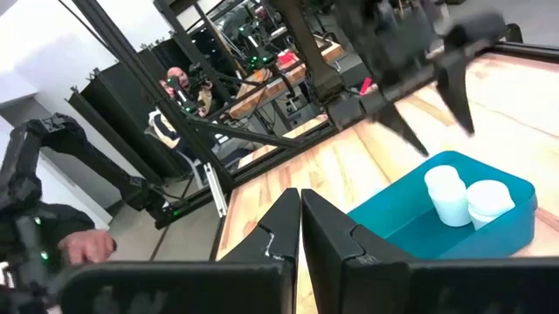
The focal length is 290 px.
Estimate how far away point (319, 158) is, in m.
0.691
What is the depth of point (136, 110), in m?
3.500
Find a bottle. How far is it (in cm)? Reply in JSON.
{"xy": [445, 184], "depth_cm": 32.6}
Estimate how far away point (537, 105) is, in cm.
44.4
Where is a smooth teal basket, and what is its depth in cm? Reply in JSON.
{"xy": [396, 214], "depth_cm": 38.7}
